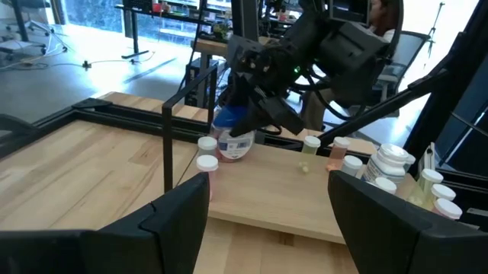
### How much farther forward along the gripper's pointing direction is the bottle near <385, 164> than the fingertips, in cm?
22.9cm

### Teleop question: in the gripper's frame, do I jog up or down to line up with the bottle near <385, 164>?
down

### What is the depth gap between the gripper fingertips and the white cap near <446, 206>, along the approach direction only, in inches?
6.1in

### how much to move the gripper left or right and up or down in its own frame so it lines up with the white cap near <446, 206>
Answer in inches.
right 9.2in and down 4.9in

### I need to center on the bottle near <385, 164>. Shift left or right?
right

